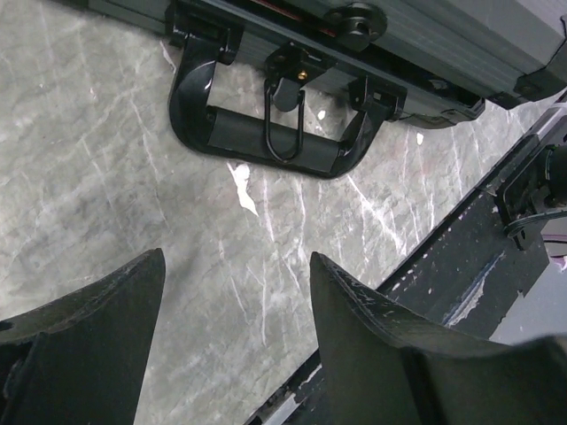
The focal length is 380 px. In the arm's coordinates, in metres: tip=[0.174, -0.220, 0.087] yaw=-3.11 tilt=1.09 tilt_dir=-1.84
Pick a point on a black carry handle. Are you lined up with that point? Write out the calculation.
Black carry handle: at (222, 133)
Spot straight below the gripper: (173, 259)
Gap right in the picture: about 0.017 m
Gap up in the picture: about 0.069 m
Picture right, in the arm's axes = (cos(yaw), sin(yaw)) = (cos(-3.11), sin(-3.11)) = (-1.000, -0.032)
Picture up, in the arm's axes = (-sin(yaw), cos(yaw)) = (0.032, -1.000)
Move = gap right * picture right + gap up * picture up = 0.017 * (-1.000, -0.032) + 0.069 * (0.032, -1.000) = (-0.015, -0.070) m
New position = tip + move = (0.174, -0.220) + (-0.015, -0.070) = (0.159, -0.290) m
Length of the move = sqrt((-0.015)^2 + (-0.070)^2) = 0.072 m
Lined up (within 0.02 m)? 0.072 >= 0.02, so no
